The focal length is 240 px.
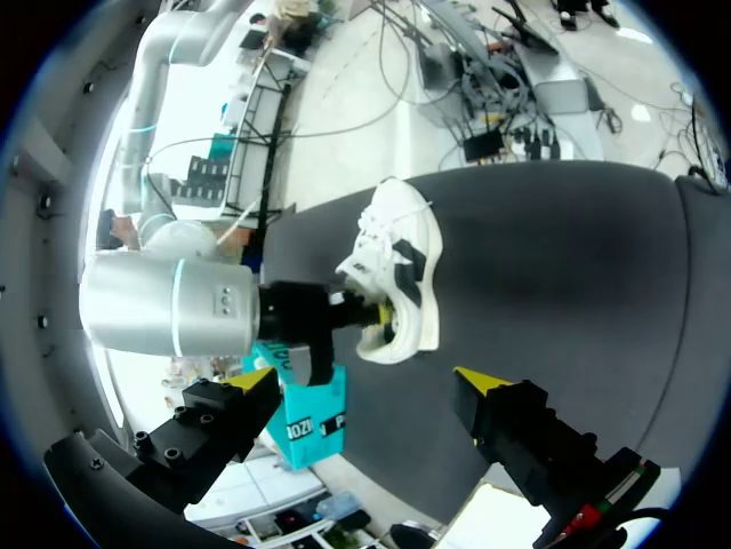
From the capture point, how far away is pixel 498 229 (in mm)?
288

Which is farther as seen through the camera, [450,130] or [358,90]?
[358,90]

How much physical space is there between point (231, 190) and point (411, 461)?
334.8 centimetres

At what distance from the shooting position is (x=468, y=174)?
12.45 inches

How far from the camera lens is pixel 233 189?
106.15 inches

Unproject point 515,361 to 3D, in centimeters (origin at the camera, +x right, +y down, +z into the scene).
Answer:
(20.1, 11.0, 26.7)

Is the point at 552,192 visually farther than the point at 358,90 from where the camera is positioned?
No

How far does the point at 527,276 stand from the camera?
0.855 ft

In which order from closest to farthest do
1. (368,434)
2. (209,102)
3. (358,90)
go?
(368,434) → (358,90) → (209,102)

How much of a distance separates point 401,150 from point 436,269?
49.69 inches

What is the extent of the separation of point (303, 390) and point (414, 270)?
0.34 metres

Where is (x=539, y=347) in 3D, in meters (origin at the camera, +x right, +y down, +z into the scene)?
(0.223, 0.085, 0.244)

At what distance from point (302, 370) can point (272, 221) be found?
2964 millimetres

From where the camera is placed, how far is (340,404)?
0.54m

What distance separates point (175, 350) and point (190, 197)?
269.8 centimetres

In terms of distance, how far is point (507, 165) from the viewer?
26.9 cm

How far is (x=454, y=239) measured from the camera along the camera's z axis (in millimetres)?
341

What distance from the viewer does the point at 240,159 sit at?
8.818ft

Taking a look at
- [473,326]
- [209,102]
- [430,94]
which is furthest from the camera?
[209,102]

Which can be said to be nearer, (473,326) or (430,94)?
(473,326)

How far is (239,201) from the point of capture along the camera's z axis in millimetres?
2785

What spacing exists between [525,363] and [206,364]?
3571 mm

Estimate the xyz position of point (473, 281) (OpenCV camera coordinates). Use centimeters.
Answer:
(15.2, 0.2, 32.0)
